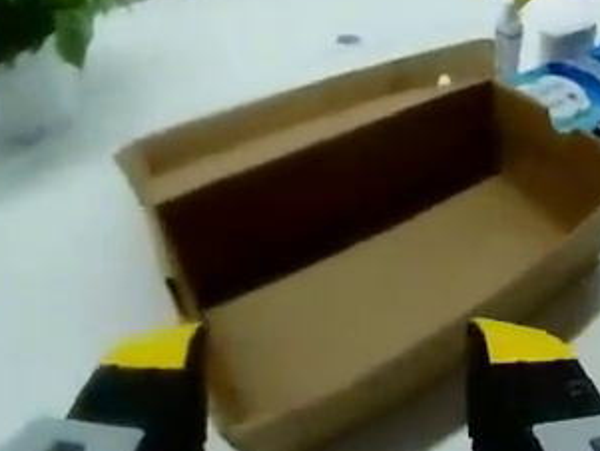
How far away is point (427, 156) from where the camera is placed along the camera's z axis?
0.33m

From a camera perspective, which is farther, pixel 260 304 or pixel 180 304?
pixel 260 304

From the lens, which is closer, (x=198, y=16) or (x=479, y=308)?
(x=479, y=308)

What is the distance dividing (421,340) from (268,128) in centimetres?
29.8

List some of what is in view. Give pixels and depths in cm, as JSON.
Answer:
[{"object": "bottle", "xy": [507, 40], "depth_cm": 38.8}, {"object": "potted plant", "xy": [4, 16], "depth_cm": 34.5}, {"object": "brown cardboard shoe box", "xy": [383, 246], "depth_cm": 32.1}, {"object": "pack", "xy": [599, 86], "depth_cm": 37.5}]

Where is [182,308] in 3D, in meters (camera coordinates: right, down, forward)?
(-0.063, 0.046, 0.217)

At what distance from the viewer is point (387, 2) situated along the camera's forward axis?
0.70 meters

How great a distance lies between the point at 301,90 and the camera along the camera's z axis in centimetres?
42.0

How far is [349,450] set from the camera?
8.81 inches

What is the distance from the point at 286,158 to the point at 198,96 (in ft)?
0.99

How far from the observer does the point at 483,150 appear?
349 mm

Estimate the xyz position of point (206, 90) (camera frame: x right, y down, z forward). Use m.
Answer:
(-0.127, -0.174, 0.529)

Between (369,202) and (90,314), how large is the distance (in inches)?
9.56

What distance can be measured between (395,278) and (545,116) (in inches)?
6.64

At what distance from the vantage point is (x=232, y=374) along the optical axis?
26.4cm

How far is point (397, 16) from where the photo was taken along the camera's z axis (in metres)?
0.64

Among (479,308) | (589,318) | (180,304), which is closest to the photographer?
(479,308)

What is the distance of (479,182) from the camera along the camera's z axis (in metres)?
0.35
